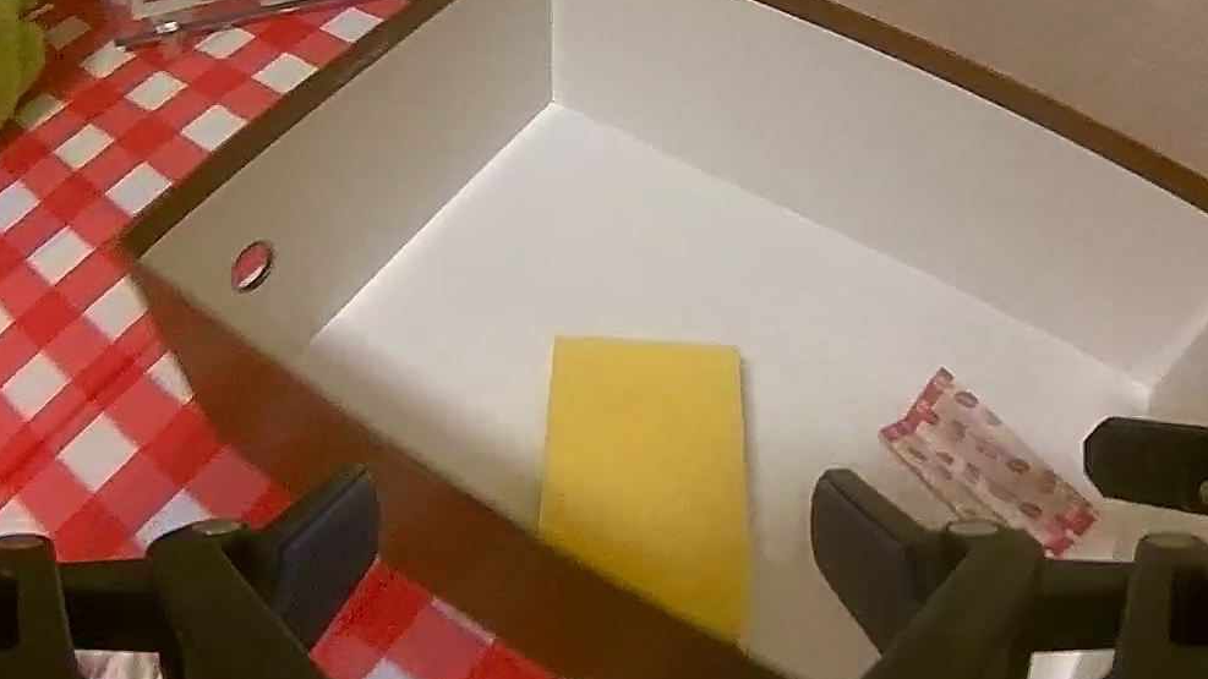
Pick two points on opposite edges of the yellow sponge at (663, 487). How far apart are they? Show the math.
Physical size ≈ 6.9 cm
Edges: (542, 480), (745, 493)
Size in the image = √((745 − 542)² + (493 − 480)²) = 203 px
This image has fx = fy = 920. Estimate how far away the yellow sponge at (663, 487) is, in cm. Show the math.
Depth = focal length × physical size / size in the image = 920 × 6.9 / 203 = 31.3 cm
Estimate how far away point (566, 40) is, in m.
0.436
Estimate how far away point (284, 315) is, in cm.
34.6
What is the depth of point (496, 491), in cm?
33.2
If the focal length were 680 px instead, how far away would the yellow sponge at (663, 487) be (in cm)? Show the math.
Depth = focal length × physical size / size in the image = 680 × 6.9 / 203 = 23.1 cm
